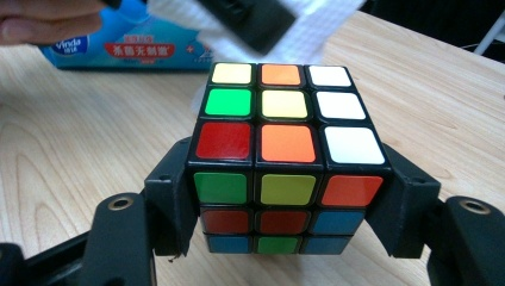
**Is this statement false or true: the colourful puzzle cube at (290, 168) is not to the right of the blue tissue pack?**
false

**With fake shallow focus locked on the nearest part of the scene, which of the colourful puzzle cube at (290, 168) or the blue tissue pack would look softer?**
the blue tissue pack

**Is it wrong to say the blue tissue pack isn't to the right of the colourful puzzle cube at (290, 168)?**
no

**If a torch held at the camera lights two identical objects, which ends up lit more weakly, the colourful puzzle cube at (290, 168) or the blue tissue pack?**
the blue tissue pack

